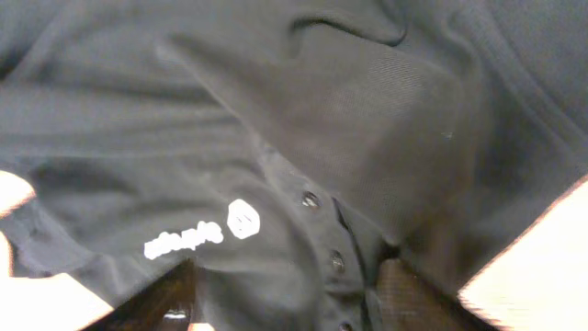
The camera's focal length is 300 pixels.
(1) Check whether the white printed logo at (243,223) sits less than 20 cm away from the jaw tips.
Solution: yep
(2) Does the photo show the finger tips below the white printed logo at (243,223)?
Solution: Yep.
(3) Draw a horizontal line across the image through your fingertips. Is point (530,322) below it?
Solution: Yep.
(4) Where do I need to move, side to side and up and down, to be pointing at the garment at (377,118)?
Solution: That's 4.5 cm right and 2.8 cm up.
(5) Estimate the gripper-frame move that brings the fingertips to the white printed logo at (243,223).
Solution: You'd move 3.1 cm left, 4.2 cm down and 8.4 cm forward.
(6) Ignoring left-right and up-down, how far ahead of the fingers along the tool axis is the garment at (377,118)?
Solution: 8.2 cm forward.
